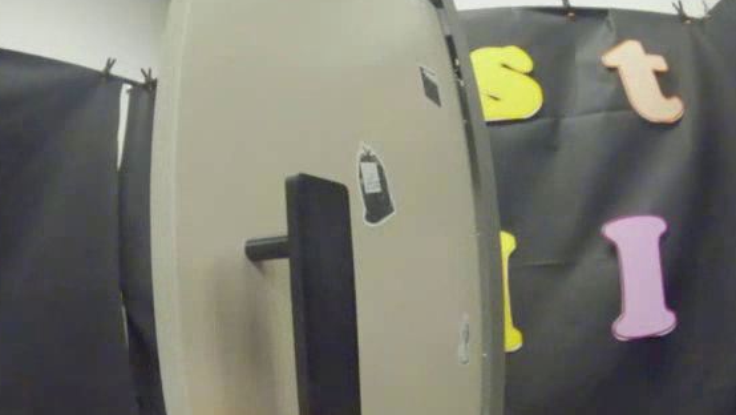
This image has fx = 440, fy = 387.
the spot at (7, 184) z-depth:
54.5 centimetres
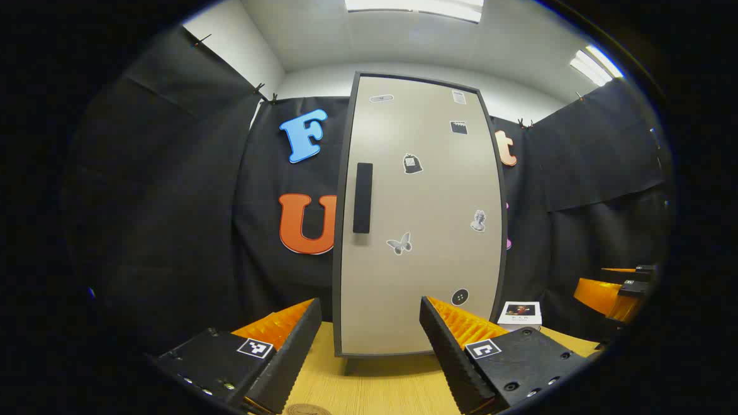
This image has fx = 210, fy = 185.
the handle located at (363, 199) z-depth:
37.0 centimetres
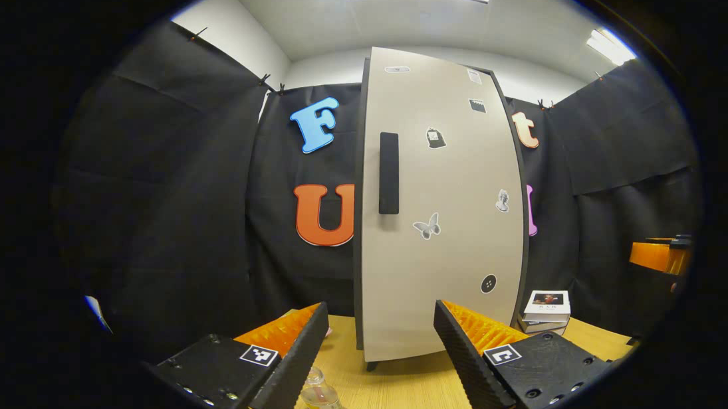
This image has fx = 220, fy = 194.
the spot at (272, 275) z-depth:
87.2 centimetres
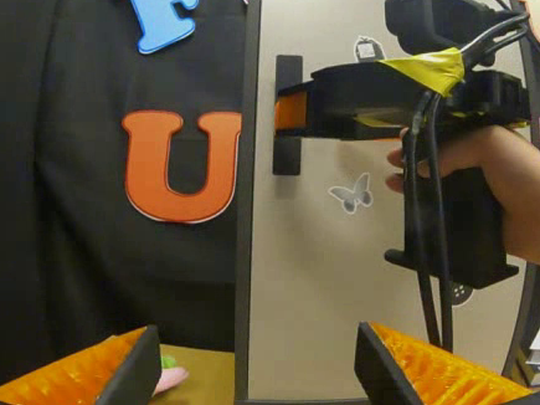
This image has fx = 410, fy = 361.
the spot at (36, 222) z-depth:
89.1 centimetres
